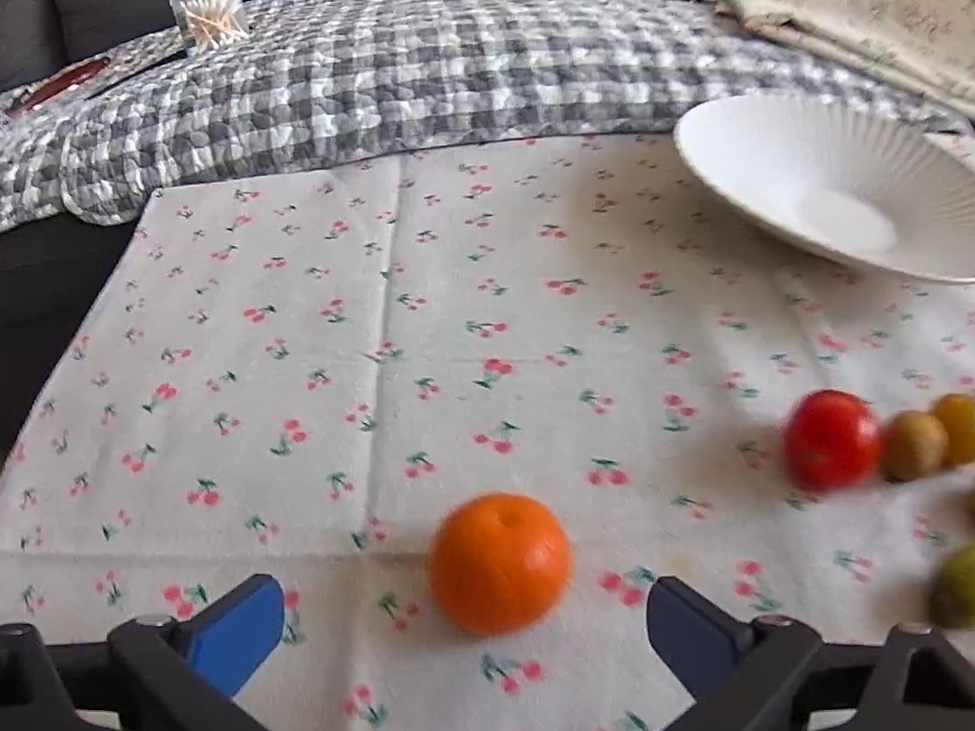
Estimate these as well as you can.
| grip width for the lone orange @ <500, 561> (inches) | 1.7 |
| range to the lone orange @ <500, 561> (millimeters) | 174 |
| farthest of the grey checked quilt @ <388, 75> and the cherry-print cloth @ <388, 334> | grey checked quilt |
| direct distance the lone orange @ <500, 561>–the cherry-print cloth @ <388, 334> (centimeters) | 14.6 |
